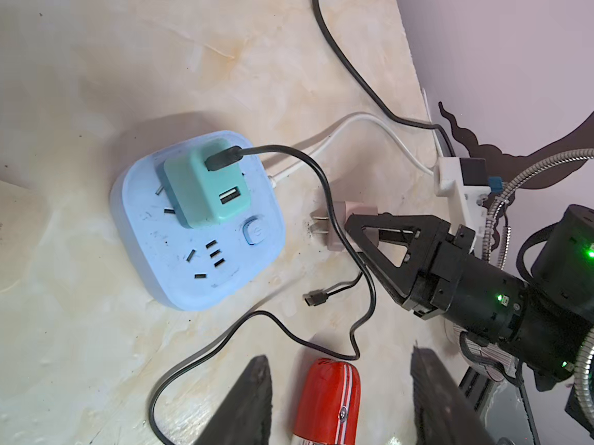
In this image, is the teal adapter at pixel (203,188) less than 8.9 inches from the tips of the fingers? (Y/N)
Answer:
Y
